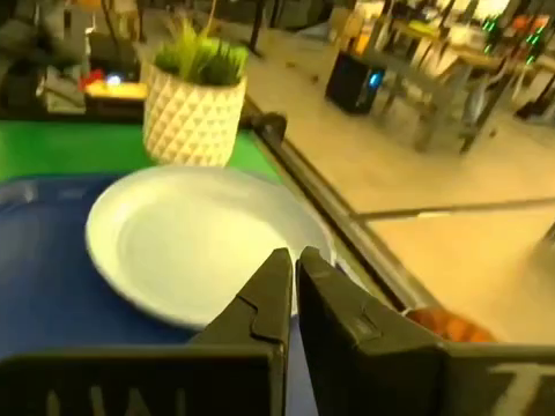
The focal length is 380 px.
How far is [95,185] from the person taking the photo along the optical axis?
42.8cm

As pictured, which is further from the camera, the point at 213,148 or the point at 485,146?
the point at 485,146

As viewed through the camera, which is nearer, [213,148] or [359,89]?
[213,148]

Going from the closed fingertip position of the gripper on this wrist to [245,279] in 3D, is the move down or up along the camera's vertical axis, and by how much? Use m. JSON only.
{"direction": "down", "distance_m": 0.054}

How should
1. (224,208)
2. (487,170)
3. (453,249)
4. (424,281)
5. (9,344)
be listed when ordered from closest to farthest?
(9,344)
(224,208)
(424,281)
(453,249)
(487,170)

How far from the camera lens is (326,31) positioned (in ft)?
18.63

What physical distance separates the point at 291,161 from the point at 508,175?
3.60 metres

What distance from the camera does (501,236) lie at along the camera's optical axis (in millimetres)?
2527

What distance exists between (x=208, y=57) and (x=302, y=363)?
37.0 centimetres

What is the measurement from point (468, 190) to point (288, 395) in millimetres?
3108

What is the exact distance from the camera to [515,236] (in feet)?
8.46

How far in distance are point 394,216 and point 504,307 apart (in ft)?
2.51

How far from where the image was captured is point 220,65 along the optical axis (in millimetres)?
473

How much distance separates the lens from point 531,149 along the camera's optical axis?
4.39 metres

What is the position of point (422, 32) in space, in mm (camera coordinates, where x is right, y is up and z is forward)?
(1256, 1521, 3288)

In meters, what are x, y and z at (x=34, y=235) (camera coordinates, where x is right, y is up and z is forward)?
(-0.239, -0.027, 0.360)

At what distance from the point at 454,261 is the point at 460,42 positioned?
81.26 inches

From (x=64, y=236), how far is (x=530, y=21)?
397.6 cm

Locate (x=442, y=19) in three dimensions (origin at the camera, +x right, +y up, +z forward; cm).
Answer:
(151.8, 174.6, 349.8)

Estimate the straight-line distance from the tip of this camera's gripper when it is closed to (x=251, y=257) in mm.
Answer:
308

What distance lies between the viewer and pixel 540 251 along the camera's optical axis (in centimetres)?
248.2

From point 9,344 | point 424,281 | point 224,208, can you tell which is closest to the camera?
point 9,344

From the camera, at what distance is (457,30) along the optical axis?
3.19 meters

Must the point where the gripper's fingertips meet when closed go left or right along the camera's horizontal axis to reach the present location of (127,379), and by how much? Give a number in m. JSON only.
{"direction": "left", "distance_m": 0.021}

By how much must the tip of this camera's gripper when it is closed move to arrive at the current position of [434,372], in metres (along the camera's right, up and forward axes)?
(0.009, 0.001, -0.071)

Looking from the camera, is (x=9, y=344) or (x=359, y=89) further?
(x=359, y=89)

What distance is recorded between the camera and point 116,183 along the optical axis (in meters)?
0.40
